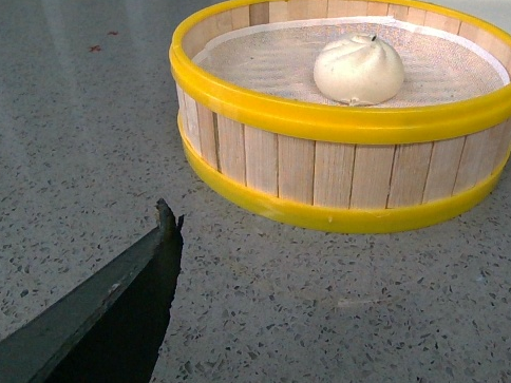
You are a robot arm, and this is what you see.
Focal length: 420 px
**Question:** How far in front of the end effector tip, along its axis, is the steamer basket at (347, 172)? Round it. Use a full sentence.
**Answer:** The steamer basket lies ahead of the gripper tips, along the gripper axis, by 3 inches.

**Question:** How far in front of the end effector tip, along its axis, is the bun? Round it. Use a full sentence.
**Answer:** The bun lies ahead of the gripper tips, along the gripper axis, by 7 inches.

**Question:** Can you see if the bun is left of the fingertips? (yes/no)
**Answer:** no

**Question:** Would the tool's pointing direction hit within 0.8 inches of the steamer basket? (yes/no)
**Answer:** no

